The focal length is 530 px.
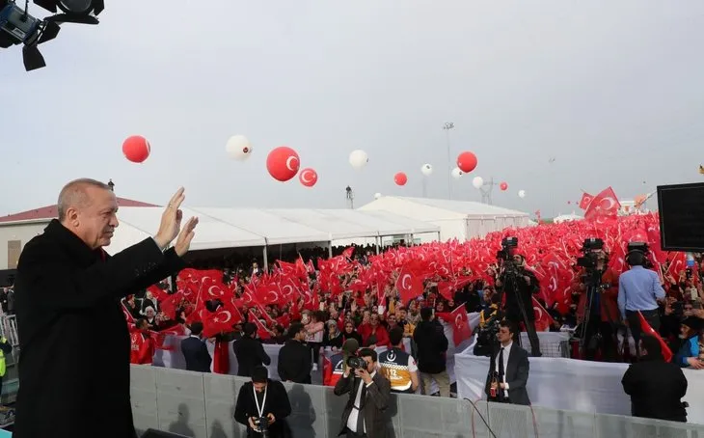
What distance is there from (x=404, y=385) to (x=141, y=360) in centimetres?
483

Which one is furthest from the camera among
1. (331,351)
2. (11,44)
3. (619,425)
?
(331,351)

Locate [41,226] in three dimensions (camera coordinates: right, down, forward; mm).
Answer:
(-13238, 309, 22500)

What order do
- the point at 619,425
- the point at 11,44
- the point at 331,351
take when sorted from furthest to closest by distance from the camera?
the point at 331,351, the point at 11,44, the point at 619,425

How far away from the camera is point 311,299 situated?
10.5m

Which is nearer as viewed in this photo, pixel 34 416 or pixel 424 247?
pixel 34 416

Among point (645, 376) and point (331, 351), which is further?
point (331, 351)

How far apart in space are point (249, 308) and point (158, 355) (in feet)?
5.80

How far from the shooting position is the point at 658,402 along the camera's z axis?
427 cm

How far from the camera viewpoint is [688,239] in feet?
16.0

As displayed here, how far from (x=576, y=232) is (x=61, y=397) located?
23367mm

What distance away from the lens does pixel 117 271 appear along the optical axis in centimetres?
136

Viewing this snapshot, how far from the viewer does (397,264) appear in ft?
50.9

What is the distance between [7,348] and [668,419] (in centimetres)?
742

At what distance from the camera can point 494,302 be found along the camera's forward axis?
26.7ft

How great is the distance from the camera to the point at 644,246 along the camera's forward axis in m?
7.36

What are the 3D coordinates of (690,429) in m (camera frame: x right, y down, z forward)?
(2.32, 1.45, 3.62)

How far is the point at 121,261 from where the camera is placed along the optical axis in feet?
4.48

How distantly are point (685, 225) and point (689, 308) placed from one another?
1.57 m

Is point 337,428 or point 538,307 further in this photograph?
point 538,307

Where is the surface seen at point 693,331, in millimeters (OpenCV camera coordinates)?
(3555, 1168, 5480)

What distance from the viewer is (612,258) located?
32.0ft

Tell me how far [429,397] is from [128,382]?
3.63 meters
